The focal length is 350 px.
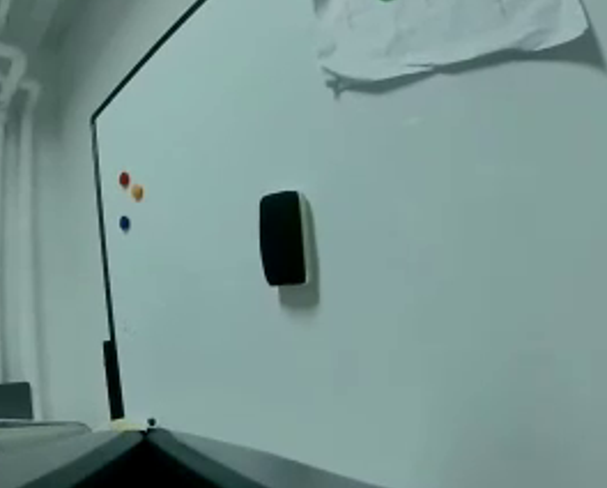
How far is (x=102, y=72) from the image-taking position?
1513mm

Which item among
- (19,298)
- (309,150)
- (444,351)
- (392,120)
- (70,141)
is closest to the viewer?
(444,351)

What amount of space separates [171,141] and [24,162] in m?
1.692

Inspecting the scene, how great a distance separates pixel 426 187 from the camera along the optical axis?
1.266 feet

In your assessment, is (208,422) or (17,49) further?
(17,49)

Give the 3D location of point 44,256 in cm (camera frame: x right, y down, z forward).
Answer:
(-137.8, 5.4, 152.4)

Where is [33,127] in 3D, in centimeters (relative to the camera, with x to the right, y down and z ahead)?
(-159.7, -78.8, 165.9)

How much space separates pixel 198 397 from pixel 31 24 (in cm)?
262.3

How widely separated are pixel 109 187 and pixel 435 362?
0.684 metres

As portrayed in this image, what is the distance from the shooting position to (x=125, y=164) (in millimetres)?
653

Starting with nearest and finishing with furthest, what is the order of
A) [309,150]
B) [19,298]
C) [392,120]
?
[392,120] → [309,150] → [19,298]

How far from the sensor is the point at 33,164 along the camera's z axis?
1.615 m

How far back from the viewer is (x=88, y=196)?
147.5 cm

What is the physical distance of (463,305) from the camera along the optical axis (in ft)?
1.174

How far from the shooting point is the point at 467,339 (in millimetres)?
351

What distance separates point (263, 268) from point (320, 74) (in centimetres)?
26.0

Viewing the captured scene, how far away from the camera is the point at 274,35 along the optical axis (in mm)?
491

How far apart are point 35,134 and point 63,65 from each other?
24.40 inches

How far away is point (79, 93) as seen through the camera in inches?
65.42

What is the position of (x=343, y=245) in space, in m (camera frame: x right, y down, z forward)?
(0.046, 0.001, 0.423)

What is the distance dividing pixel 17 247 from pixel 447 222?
1.929m

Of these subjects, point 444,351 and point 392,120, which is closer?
point 444,351

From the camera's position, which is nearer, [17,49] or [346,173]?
[346,173]
